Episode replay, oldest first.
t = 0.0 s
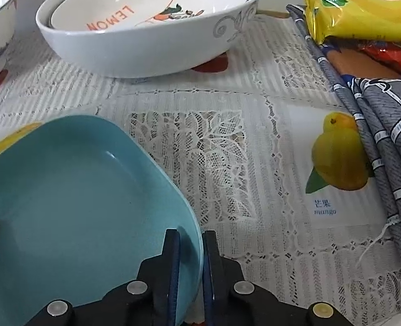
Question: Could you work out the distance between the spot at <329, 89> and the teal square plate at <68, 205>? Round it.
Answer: Straight line: 9 inches.

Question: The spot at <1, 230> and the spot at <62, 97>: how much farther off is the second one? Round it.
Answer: My estimate is 3 inches.

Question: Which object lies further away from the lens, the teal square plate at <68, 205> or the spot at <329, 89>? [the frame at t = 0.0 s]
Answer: The spot at <329, 89> is farther.

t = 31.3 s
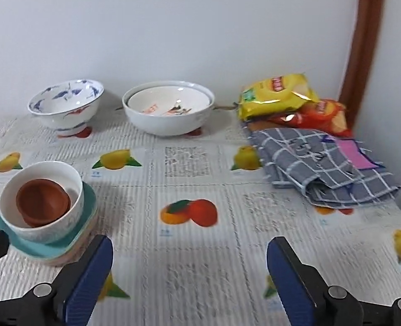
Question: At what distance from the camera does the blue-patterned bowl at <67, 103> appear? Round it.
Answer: Roughly 22 inches.

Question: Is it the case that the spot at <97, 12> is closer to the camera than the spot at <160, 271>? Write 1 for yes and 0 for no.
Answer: 0

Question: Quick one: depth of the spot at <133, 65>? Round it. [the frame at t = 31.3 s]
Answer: Estimated at 23 inches.

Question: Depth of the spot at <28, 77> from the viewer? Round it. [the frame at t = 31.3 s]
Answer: Roughly 21 inches from the viewpoint.

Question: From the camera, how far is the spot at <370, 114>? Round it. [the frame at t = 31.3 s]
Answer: I'd estimate 24 inches.

